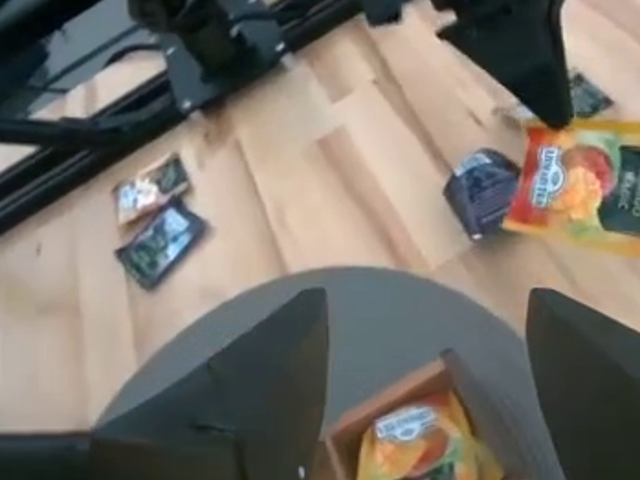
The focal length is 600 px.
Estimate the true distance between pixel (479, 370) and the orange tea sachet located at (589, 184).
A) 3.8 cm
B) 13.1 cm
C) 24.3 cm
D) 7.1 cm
B)

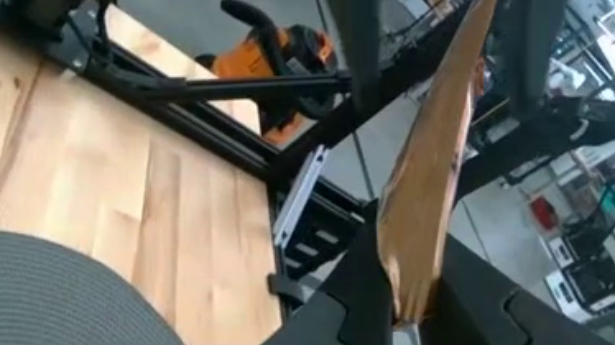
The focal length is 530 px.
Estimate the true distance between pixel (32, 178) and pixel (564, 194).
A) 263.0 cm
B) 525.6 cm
B)

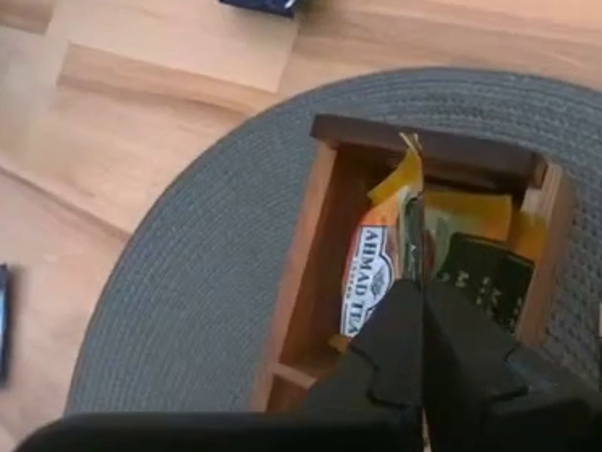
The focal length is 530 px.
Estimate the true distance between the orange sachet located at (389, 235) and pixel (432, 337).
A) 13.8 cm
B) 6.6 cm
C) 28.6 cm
B)

